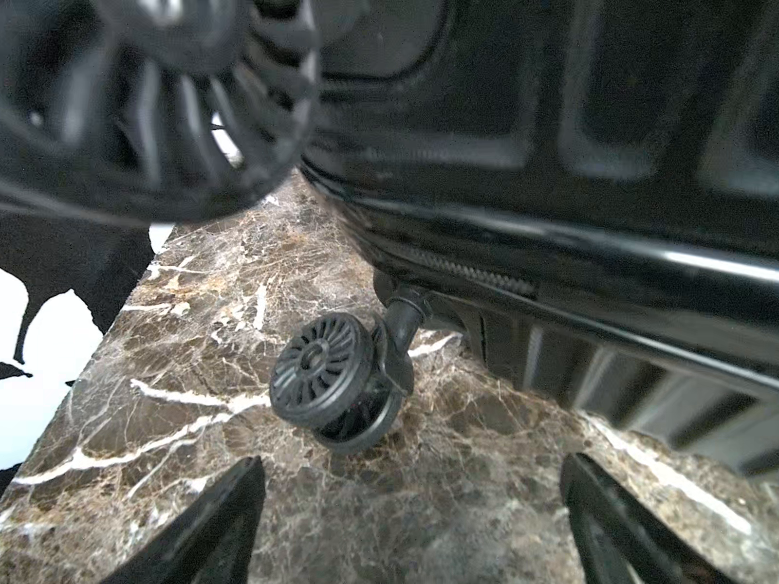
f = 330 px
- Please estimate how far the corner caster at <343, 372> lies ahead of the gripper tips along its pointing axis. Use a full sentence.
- For the fingertips to be even with the corner caster at <343, 372>, the arm must advance 4.3 cm.
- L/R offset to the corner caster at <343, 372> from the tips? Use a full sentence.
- The side-to-side move that centers the gripper on the corner caster at <343, 372> is 2.7 cm to the left.
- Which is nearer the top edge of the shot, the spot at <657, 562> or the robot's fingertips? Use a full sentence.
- The robot's fingertips are closer to the top edge than the spot at <657, 562>.
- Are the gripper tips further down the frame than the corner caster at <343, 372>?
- Yes.
